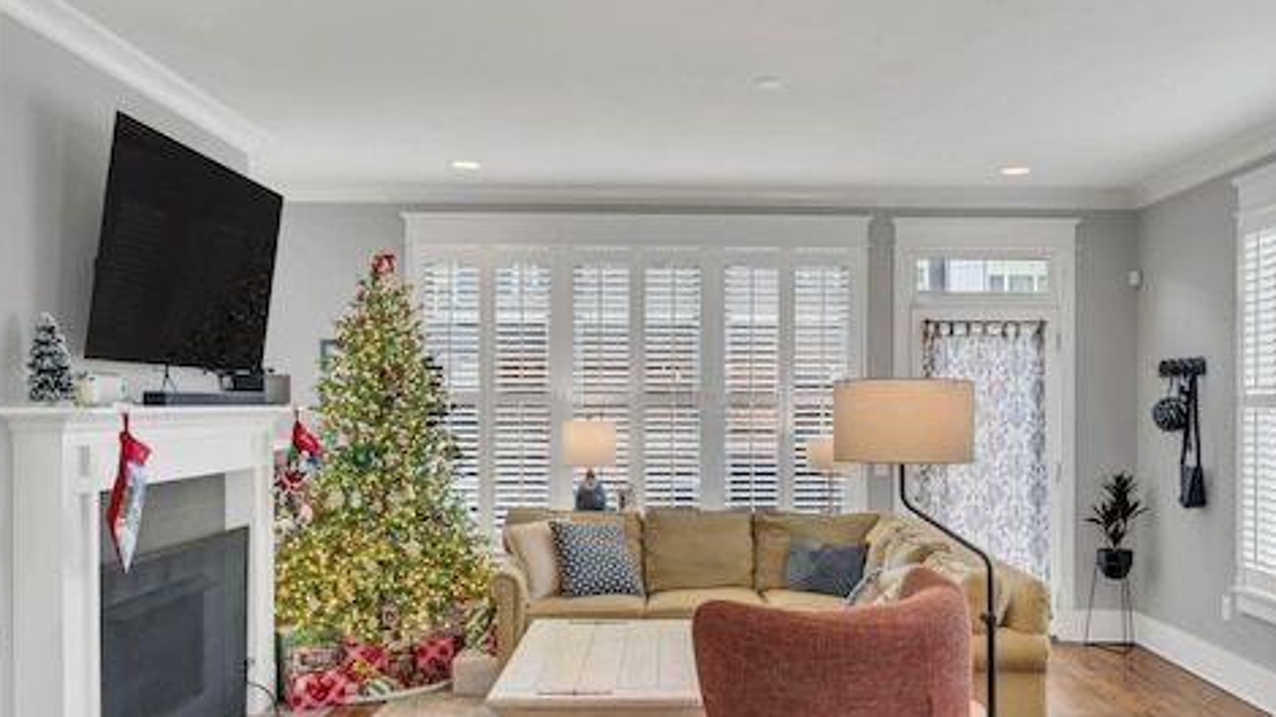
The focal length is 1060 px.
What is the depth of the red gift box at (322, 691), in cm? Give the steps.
Edge pixels: (288, 691), (350, 683)
Physical size ≈ 30.7 cm
Size in the image = √((350 - 288)² + (691 - 683)²) = 63 px
Distance from the camera = focal length × physical size / size in the image = 1060 × 30.7 / 63 = 516.5 cm
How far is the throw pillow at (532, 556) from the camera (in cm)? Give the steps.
Edge pixels: (524, 522), (541, 600)
Physical size ≈ 40.4 cm
Size in the image = √((541 - 524)² + (600 - 522)²) = 80 px
Distance from the camera = focal length × physical size / size in the image = 1060 × 40.4 / 80 = 535.3 cm
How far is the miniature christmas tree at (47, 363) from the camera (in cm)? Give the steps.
Edge pixels: (50, 314), (50, 403)
Physical size ≈ 29.3 cm
Size in the image = 403 - 314 = 89 px
Distance from the camera = focal length × physical size / size in the image = 1060 × 29.3 / 89 = 349.0 cm
